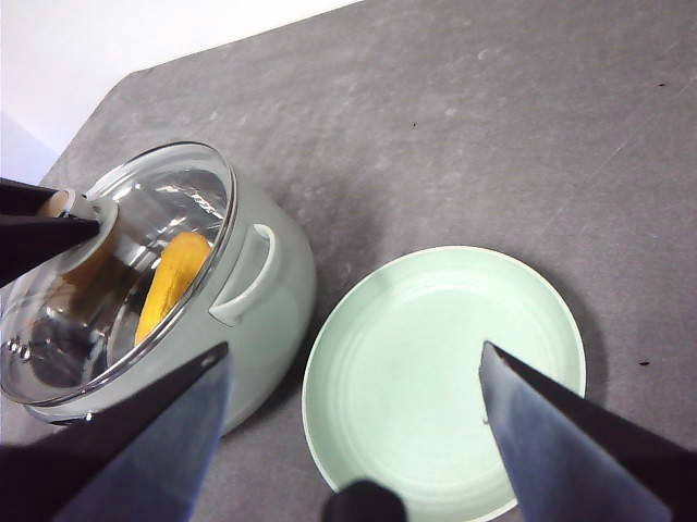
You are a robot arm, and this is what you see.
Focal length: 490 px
Q1. How far is the short glossy yellow-orange corn cob at (175,281) from where the picture was taken? Tell me briefly.
A1. Close to 42.6 cm.

Q2. How much more must the gripper move forward for its fingers to be level with the side handle at (242,275)? Tell me briefly.
A2. About 20.1 cm along the axis.

Q3. Give me the side offset to the short glossy yellow-orange corn cob at (175,281), measured from the fingertips. Tell me briefly.
A3. That's 15.6 cm left.

Q4. Is the side handle at (242,275) left or right of the gripper, and by how much? Tell me briefly.
A4. Roughly 8.0 cm left for the side handle at (242,275).

